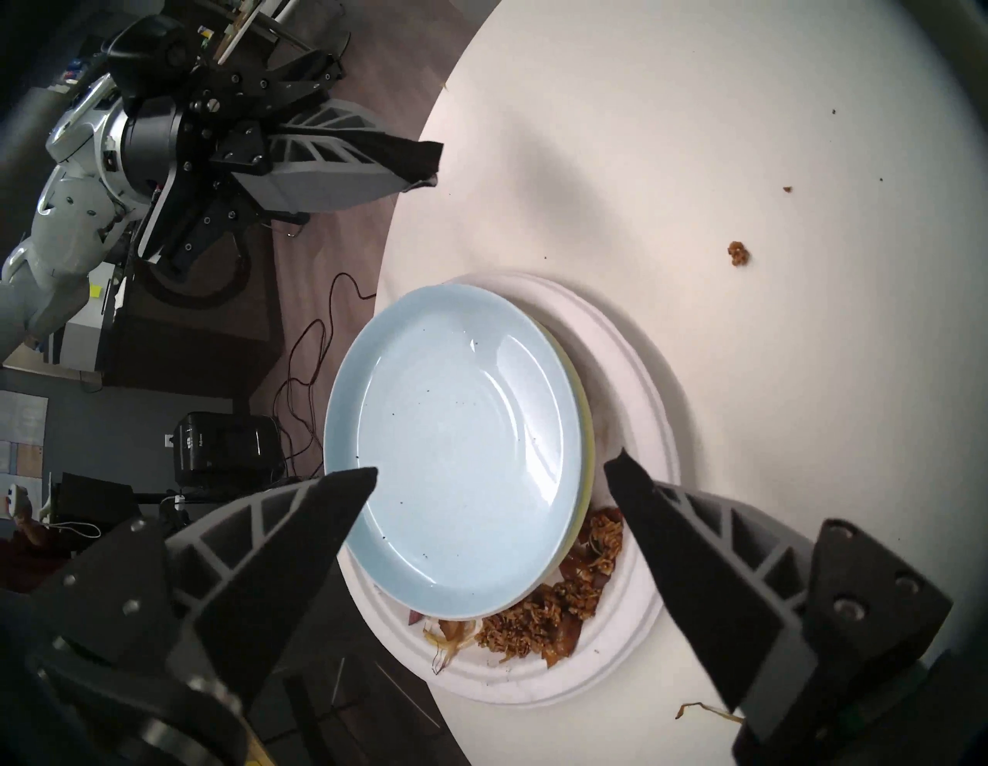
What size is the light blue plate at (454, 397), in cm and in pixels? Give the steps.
Physical span ~ 18.5 cm
Opposite edges: (435, 286), (472, 617)
Span in the image = sqrt((472 - 435)**2 + (617 - 286)**2) = 333 px
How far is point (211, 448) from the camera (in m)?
1.66
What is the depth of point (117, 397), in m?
1.70
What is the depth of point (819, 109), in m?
0.14
